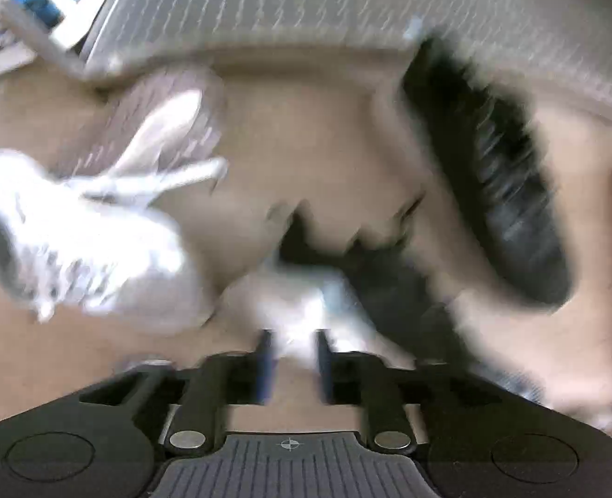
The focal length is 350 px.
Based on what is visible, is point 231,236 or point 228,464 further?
point 231,236

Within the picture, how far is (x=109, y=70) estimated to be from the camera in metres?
0.29

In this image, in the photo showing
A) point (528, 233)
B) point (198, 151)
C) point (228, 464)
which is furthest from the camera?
point (198, 151)

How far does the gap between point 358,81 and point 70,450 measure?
0.36m

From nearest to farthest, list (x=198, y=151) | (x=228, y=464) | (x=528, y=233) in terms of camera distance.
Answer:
(x=228, y=464) < (x=528, y=233) < (x=198, y=151)

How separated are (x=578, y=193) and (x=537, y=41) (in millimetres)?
175

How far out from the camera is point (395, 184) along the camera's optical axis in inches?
11.81

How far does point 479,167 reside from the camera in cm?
21.3

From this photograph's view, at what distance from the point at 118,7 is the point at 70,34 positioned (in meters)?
0.07

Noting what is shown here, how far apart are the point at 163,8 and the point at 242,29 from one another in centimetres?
11.8

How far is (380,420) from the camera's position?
70 millimetres

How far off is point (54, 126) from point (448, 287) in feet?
1.64

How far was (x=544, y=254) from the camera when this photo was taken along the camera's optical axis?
0.719 feet

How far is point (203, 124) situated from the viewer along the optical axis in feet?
0.86

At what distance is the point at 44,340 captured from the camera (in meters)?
0.29

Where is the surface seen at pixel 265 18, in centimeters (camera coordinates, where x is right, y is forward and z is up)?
(-3.8, 28.3, 22.7)

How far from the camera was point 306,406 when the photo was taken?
271 mm

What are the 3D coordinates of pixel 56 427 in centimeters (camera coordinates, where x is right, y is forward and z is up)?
(-5.9, 5.7, -4.2)

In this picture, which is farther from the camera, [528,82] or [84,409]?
[528,82]

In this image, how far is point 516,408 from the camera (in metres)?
0.07

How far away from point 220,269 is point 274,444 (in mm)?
246

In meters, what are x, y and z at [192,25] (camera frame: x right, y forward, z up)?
(-0.115, 0.289, 0.232)

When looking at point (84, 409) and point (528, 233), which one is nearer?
point (84, 409)
